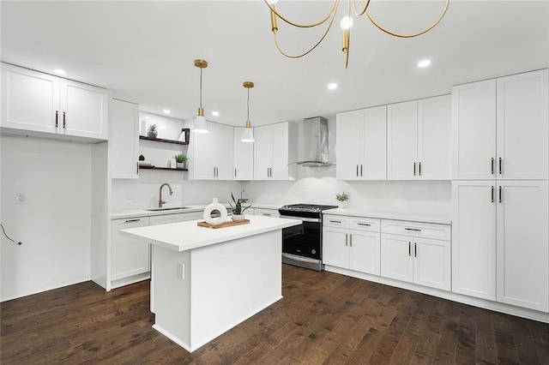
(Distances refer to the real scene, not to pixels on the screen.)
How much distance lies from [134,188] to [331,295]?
11.2ft

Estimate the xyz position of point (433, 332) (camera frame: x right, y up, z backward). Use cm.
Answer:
(151, -142, -250)

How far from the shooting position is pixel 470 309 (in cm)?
296

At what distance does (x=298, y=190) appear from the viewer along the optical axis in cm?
530

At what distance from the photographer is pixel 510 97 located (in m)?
2.84

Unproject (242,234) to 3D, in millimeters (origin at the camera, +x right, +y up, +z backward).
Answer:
(-294, -474, -2402)

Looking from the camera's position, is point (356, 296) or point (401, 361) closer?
point (401, 361)

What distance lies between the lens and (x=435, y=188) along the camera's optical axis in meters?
3.83

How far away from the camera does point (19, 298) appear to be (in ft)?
10.2

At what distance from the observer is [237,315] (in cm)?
262

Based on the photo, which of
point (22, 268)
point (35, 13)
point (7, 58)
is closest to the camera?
point (35, 13)

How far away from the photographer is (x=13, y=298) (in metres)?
3.08

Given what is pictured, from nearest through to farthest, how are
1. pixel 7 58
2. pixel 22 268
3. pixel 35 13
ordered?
pixel 35 13 < pixel 7 58 < pixel 22 268

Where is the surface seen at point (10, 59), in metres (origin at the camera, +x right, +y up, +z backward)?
(-2.56, 1.20, -2.55)

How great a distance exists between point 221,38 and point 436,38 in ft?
5.75

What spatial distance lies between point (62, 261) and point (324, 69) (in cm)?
409

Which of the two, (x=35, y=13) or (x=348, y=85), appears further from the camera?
(x=348, y=85)

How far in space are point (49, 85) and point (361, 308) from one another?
14.0 ft

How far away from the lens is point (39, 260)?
3.30m

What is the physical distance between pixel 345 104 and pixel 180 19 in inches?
105

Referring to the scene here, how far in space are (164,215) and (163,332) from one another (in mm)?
1875

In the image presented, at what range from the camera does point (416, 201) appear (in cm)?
399

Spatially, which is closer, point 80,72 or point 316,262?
point 80,72
